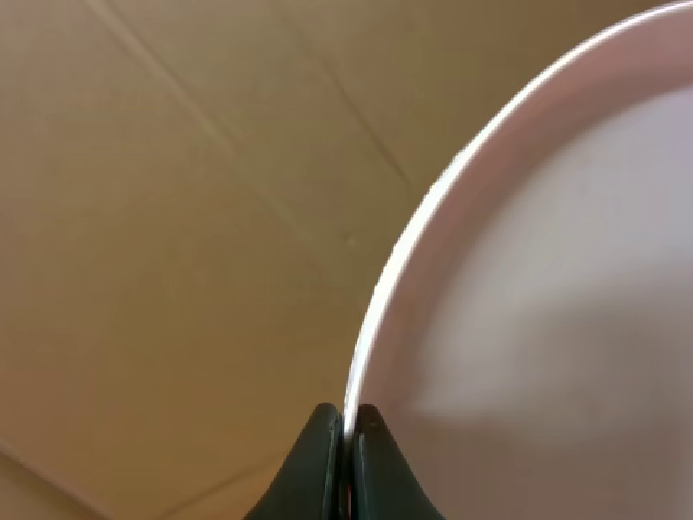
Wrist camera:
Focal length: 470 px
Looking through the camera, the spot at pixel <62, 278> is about 0.598 m away.
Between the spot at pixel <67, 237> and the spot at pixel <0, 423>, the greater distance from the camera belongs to the spot at pixel <0, 423>.
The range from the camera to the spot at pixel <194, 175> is 0.526 m.
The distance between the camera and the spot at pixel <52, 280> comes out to 0.600 m.
